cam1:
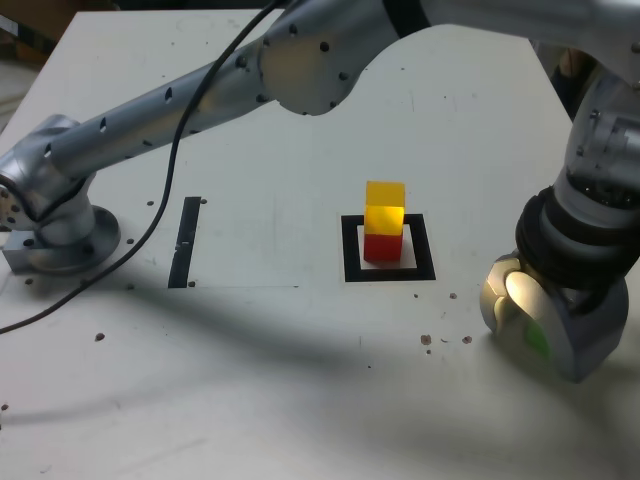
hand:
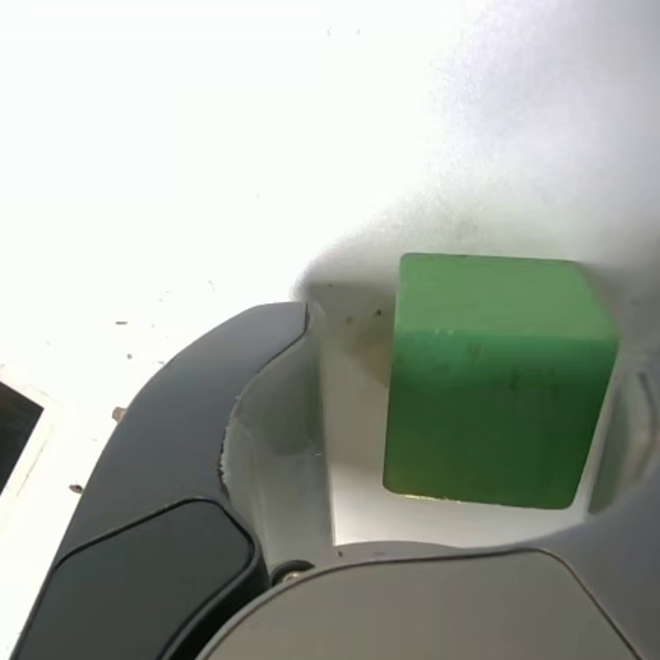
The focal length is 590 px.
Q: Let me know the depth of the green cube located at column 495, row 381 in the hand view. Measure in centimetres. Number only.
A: 10.5
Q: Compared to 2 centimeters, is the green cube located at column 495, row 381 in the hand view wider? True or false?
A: true
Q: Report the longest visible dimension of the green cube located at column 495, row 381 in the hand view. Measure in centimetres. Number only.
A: 5.4
